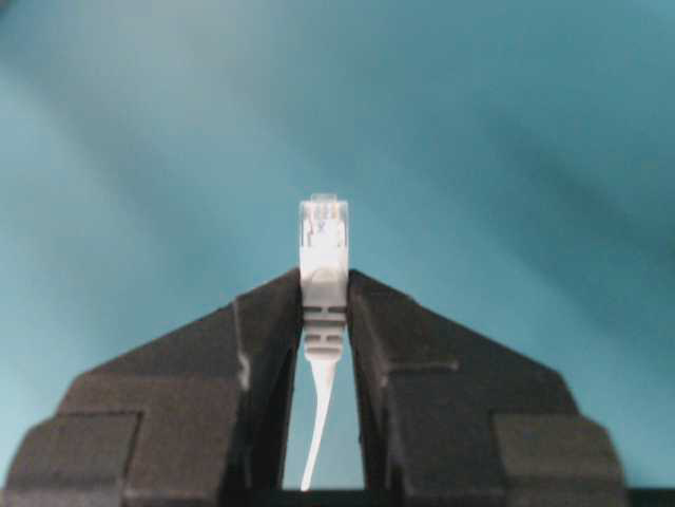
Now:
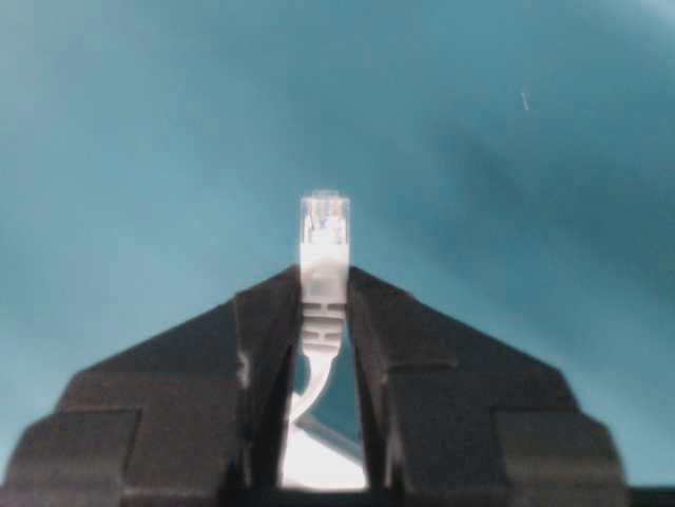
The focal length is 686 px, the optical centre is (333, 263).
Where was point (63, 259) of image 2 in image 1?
hidden
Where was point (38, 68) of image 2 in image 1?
[268, 129]
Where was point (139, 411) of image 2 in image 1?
on the gripper
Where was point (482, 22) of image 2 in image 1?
out of view
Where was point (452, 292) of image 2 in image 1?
[644, 358]
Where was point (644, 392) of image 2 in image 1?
out of view
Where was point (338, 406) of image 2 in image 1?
hidden
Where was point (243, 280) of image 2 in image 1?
hidden
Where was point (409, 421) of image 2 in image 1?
on the gripper
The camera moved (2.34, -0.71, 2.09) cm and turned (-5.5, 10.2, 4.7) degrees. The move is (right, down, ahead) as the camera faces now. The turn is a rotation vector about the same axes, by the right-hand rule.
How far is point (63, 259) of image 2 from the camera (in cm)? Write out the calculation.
Match in image 1: hidden, so can't triangulate
Estimated depth: about 22.6 cm
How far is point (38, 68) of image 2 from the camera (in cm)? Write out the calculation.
Match in image 1: (268, 129)
Lens distortion: small
Corrected for the turn = (268, 129) rotated by (5.5, -10.2, -4.7) degrees = (124, 64)
Disparity in x = 124 - 38 = 86 px
Pixels from centre = 124 - 333 = -209 px
Depth = (focal length * move right - pixels from centre * move ahead) / disparity = (686 * 2.34 - (-209) * 2.09) / 86 = (1605.24 - (-436.81)) / 86 = 2042.05 / 86 = 23.7 cm
